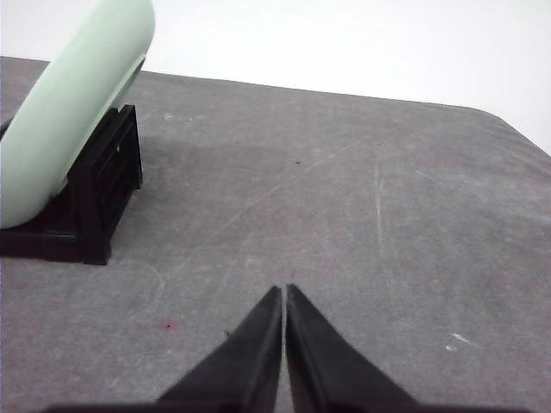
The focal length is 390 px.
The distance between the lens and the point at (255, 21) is 636 millimeters.
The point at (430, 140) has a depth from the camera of 563 millimeters.
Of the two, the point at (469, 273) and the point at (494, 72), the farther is the point at (494, 72).
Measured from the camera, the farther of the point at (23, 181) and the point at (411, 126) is the point at (411, 126).
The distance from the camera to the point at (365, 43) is 656 millimeters.
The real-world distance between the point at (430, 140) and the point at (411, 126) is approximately 49 millimeters.
